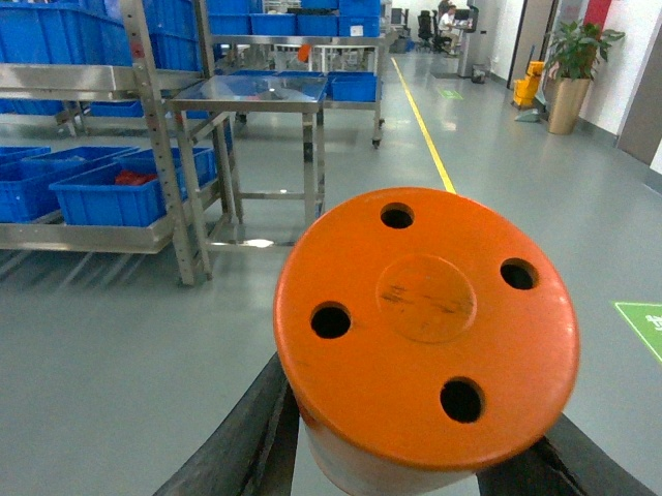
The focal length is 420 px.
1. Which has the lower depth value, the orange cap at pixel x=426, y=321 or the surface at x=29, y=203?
the orange cap at pixel x=426, y=321
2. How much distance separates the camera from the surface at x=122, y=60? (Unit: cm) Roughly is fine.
146 centimetres
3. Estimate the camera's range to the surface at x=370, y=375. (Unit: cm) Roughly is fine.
6 centimetres
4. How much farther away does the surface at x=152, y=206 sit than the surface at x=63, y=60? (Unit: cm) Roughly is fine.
34 centimetres
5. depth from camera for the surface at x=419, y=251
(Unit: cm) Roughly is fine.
7 centimetres
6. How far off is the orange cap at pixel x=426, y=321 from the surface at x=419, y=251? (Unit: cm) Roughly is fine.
1 centimetre
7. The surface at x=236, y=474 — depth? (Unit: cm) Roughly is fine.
6 centimetres
